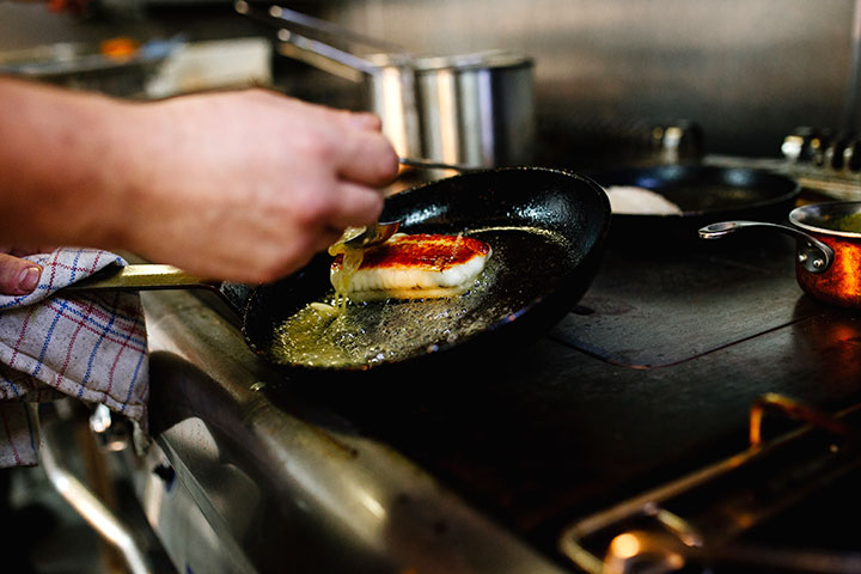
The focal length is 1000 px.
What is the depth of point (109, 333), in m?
0.643
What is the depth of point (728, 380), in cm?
53.7
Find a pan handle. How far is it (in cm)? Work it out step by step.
Position in the image: (140, 279)
Endpoints: (65, 287), (217, 285)
Size in pixels = √((217 − 65)² + (287 − 285)²) = 152 px
Real size ≈ 9.2 cm
Distance = focal length × real size / size in pixels = 1000 × 9.2 / 152 = 60.5 cm
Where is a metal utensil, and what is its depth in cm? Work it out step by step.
Position in the image: (438, 165)
Endpoints: (398, 160), (484, 169)
Size in pixels = √((484 − 398)² + (169 − 160)²) = 86 px
Real size ≈ 6.3 cm
Distance = focal length × real size / size in pixels = 1000 × 6.3 / 86 = 73.3 cm
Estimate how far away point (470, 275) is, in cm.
61.2
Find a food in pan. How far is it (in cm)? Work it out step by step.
Position in the image: (410, 268)
Endpoints: (330, 279), (489, 256)
Size in pixels = √((489 − 330)² + (279 − 256)²) = 161 px
Real size ≈ 10.0 cm
Distance = focal length × real size / size in pixels = 1000 × 10.0 / 161 = 62.1 cm
